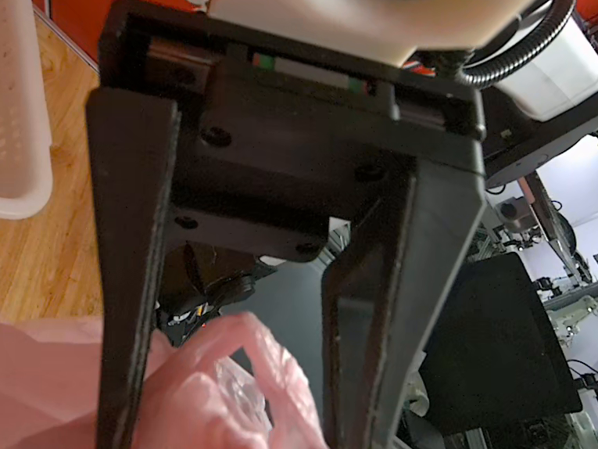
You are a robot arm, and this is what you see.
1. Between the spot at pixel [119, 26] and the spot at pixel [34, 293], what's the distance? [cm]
about 37.5cm
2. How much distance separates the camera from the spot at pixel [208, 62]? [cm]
about 12.9cm
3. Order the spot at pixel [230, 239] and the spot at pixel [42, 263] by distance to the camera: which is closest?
the spot at pixel [230, 239]
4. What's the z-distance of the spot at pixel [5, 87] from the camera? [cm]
about 39.0cm
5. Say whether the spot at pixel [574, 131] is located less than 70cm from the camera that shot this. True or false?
true
